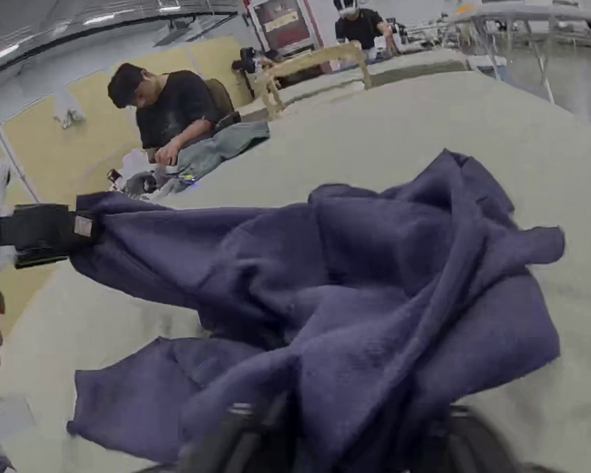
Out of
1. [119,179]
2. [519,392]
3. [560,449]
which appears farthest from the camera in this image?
[119,179]

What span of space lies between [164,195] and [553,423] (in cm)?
94.1

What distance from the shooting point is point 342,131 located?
0.597m

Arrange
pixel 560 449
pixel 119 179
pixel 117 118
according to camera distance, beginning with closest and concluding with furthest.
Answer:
pixel 560 449, pixel 119 179, pixel 117 118

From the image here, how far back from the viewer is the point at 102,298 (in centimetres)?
47.1

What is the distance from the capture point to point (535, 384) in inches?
4.10

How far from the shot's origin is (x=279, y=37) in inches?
128.61

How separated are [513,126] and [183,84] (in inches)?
58.18

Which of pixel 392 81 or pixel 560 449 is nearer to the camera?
pixel 560 449

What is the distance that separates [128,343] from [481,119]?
0.619 meters

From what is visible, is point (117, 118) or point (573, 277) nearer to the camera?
point (573, 277)

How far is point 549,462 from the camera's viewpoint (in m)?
0.070

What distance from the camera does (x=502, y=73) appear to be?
176.5 cm

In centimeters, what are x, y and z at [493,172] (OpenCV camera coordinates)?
(21.5, -7.9, 27.0)

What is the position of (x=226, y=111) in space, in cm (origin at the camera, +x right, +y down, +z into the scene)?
(-40.2, -69.5, 153.7)

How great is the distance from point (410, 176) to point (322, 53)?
1.616 m

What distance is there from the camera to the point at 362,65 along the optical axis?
4.146 feet

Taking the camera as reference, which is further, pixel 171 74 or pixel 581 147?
pixel 171 74

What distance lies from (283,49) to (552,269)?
406.0cm

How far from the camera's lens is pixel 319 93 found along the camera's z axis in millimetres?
1636

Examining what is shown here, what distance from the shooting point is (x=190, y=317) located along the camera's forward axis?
0.290 m

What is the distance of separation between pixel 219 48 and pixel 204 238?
3552 millimetres

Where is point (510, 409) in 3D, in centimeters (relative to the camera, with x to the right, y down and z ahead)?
(10.8, 8.8, 10.3)
